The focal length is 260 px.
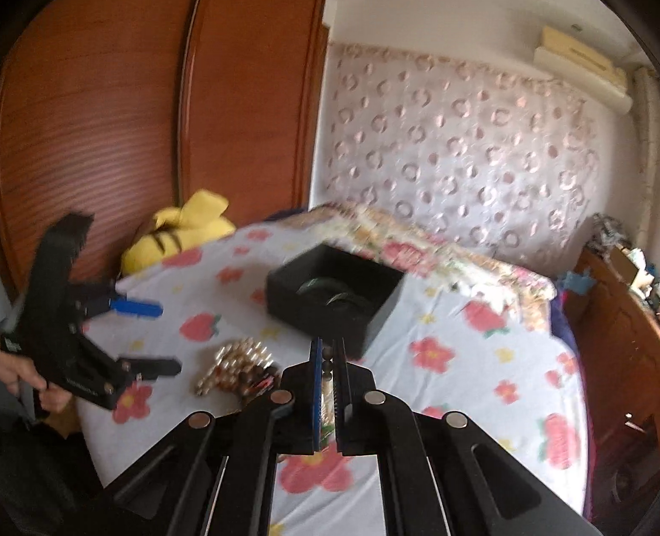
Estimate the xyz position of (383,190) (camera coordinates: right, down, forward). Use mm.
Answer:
(449, -658, 2129)

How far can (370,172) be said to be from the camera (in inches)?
83.32

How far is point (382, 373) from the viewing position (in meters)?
0.250

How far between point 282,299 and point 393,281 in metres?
0.145

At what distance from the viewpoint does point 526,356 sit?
0.902ft

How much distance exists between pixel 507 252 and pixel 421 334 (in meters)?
1.932

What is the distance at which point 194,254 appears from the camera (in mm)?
421

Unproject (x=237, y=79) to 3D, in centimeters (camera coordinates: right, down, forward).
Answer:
(-36.0, -74.9, 79.0)

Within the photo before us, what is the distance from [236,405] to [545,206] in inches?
86.31

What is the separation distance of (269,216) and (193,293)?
1017mm

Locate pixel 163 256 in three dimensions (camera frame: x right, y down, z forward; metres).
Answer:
(-0.438, -0.035, 0.593)

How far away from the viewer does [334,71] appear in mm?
1854

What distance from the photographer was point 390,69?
5.370 feet

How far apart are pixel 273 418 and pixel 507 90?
224.6 cm

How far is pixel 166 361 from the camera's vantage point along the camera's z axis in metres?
0.164

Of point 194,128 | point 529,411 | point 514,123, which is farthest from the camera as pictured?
point 514,123

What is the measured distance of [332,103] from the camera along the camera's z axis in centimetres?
200.3

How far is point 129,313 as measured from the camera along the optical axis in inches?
8.30

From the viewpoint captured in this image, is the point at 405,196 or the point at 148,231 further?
the point at 405,196

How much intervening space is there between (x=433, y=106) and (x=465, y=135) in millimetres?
334

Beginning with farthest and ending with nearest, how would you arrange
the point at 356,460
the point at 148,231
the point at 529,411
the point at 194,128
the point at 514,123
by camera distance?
the point at 514,123
the point at 194,128
the point at 148,231
the point at 529,411
the point at 356,460

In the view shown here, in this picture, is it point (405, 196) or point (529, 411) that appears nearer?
point (529, 411)
